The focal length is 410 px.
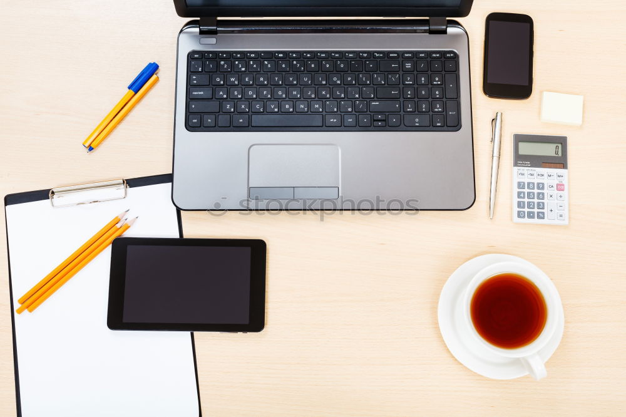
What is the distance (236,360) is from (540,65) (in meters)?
0.69

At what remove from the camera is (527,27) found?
685 millimetres

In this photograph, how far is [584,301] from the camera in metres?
0.63

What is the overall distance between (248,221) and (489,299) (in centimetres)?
38

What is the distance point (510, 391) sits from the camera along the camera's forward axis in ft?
2.01

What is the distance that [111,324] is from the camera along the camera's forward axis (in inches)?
24.1

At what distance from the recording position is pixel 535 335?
0.55 m

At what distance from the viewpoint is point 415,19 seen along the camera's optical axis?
26.8 inches

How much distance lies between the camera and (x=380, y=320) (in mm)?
626

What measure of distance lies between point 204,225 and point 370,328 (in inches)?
12.1

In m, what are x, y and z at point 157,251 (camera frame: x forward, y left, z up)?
(0.63, 0.24, -0.07)

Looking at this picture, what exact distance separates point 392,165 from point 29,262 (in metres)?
0.59

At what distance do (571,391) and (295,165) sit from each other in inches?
21.2

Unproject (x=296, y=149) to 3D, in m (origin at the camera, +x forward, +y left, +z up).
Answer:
(0.64, 0.03, 0.09)

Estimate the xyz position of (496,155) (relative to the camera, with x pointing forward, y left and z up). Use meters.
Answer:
(0.66, -0.29, 0.09)

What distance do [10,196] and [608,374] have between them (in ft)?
3.19

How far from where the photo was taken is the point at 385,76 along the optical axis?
66 centimetres

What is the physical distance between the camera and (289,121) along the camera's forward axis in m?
0.65
